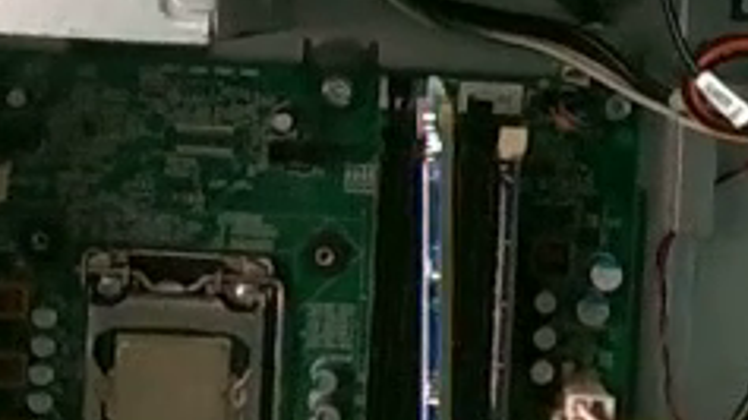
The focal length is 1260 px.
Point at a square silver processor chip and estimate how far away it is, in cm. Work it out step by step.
Pixel: (172, 415)
Endpoints: (109, 399), (231, 405)
Span in the image = √((231 − 109)² + (405 − 399)²) = 122 px
True span ≈ 3.2 cm
Depth = focal length × true span / span in the image = 1260 × 3.2 / 122 = 33.0 cm
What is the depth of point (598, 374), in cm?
32.1
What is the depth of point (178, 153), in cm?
32.8
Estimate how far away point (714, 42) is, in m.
0.301
